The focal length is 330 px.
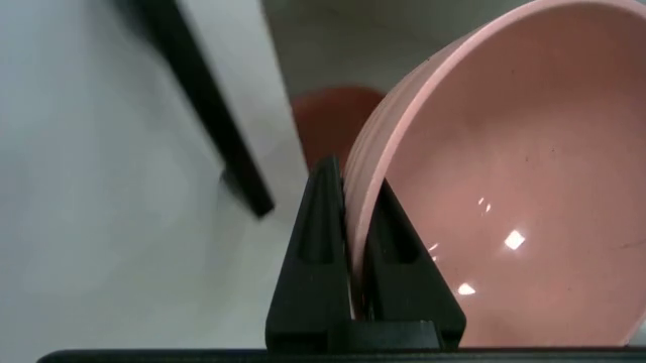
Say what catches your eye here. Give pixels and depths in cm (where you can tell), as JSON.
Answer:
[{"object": "red plate", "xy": [338, 115]}, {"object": "pink bowl", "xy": [506, 202], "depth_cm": 15.8}]

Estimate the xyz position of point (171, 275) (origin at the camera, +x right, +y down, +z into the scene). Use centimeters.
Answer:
(-7.1, 4.2, 15.5)

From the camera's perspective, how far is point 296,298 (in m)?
0.069

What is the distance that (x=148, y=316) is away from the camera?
0.516ft

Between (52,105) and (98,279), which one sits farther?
(98,279)

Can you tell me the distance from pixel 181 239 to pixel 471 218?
13.7 centimetres

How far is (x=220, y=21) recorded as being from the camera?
113 millimetres

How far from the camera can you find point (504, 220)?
6.28 inches

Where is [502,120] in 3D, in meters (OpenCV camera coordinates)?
(0.078, -0.029, 0.142)

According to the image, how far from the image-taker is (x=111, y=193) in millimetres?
116

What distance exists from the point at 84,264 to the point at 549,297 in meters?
0.194

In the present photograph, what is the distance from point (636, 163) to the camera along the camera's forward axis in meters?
0.131

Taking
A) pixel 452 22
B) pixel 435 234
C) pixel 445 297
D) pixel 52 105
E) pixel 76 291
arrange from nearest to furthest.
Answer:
1. pixel 445 297
2. pixel 52 105
3. pixel 76 291
4. pixel 435 234
5. pixel 452 22

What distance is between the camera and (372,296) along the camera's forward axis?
0.074 m

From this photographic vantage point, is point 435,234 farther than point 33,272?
Yes

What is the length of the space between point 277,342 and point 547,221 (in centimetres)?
14.7

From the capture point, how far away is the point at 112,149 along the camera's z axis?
10.9 cm

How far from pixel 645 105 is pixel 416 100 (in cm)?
10.4
